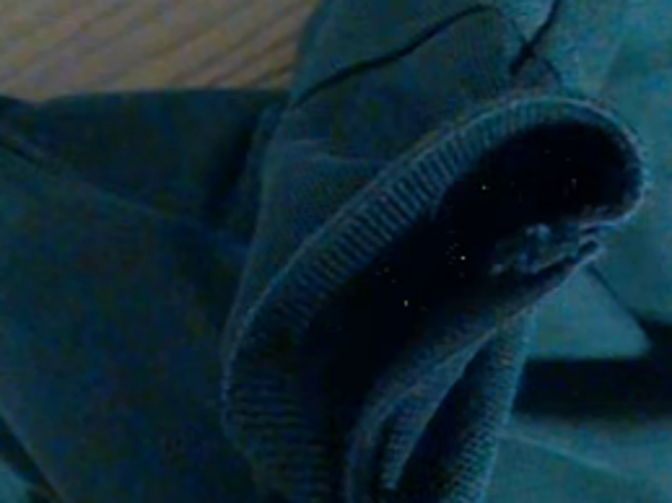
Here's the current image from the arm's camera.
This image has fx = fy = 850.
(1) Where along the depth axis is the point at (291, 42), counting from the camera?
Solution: About 207 mm.
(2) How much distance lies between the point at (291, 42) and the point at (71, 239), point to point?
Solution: Somewhere around 71 mm.
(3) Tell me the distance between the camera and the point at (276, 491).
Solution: Around 93 mm.
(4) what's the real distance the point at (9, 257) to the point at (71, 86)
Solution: My estimate is 44 mm.
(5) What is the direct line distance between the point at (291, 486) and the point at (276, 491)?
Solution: Around 5 mm.
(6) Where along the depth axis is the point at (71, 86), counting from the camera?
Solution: Somewhere near 203 mm.
